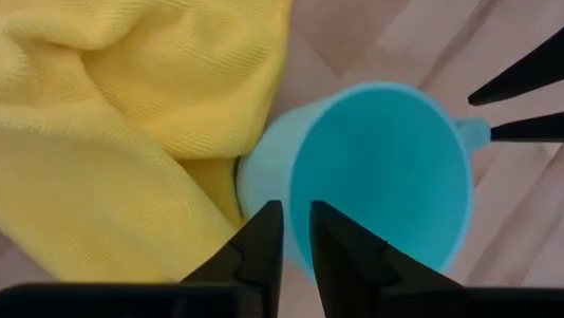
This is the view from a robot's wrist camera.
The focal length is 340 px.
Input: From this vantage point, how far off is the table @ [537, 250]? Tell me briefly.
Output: Around 0.300 m.
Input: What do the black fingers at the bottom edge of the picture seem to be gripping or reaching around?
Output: They are at the rim of a turquoise mug, with one finger on either side of its wall.
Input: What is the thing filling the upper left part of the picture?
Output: It is a crumpled yellow cloth.
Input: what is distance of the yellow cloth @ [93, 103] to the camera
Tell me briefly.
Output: Around 0.133 m.
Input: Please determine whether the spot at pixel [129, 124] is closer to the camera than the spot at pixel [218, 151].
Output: yes
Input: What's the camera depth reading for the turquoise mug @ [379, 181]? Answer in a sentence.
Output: It's 0.183 m away.
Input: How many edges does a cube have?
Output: A cube has twelve edges.
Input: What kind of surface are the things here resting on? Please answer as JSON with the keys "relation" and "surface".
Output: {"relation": "on", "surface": "light wood-patterned surface"}
